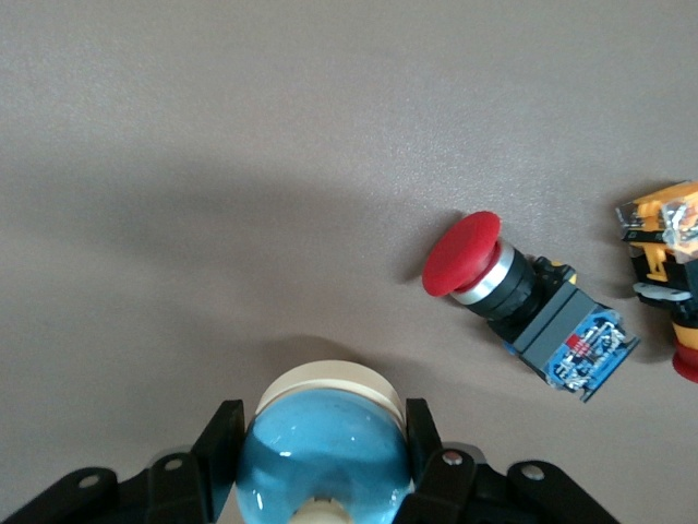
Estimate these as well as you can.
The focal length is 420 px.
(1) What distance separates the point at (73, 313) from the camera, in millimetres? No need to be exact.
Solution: 178 millimetres
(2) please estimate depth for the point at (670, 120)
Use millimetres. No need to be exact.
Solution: 172 millimetres
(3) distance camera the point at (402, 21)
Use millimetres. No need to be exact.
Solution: 164 millimetres
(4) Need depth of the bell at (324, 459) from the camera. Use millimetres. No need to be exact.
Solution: 125 millimetres
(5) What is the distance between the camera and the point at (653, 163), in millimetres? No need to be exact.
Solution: 175 millimetres
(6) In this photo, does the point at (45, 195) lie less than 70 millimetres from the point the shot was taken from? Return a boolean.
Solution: false
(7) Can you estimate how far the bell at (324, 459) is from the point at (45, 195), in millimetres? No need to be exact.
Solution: 152 millimetres
